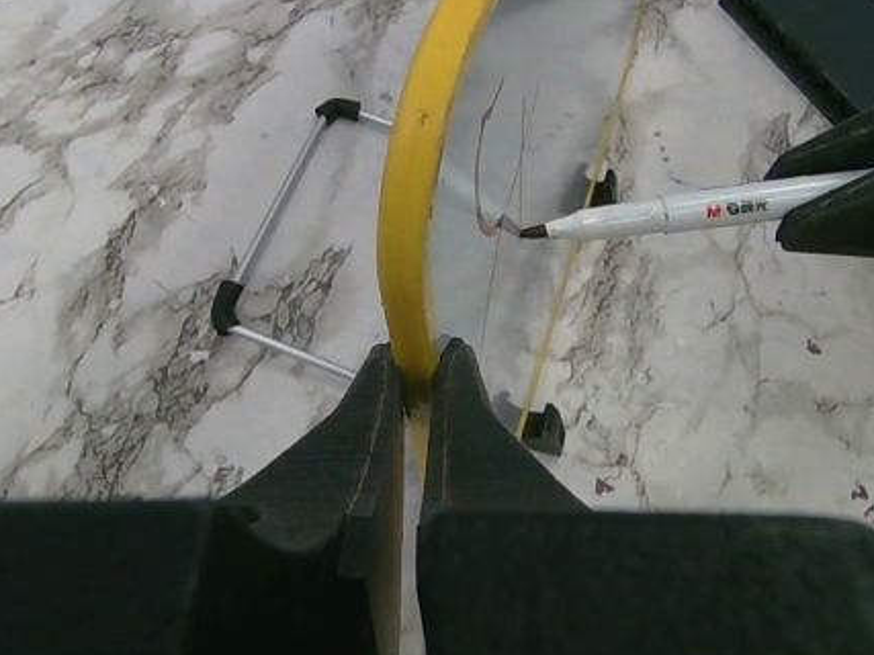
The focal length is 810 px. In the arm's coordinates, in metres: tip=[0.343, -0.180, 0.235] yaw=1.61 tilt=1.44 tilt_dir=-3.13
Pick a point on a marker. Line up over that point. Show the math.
Marker: at (688, 211)
Going straight down, the gripper lands at: (357, 584)
Gap right in the image: about 0.065 m
Gap up in the image: about 0.050 m
Image right, in the arm's axes = (cos(yaw), sin(yaw)) = (cos(1.61), sin(1.61)) = (-0.039, 0.999)
Image up, in the arm's axes = (-sin(yaw), cos(yaw)) = (-0.999, -0.039)
Move = gap right * image right + gap up * image up = 0.065 * (-0.039, 0.999) + 0.050 * (-0.999, -0.039) = (-0.052, 0.063) m
Goal = tip + move = (0.343, -0.180) + (-0.052, 0.063) = (0.291, -0.117) m
Length of the move = sqrt((-0.052)^2 + 0.063^2) = 0.082 m
Lined up already (within 0.02 m)? 0.082 >= 0.02, so no
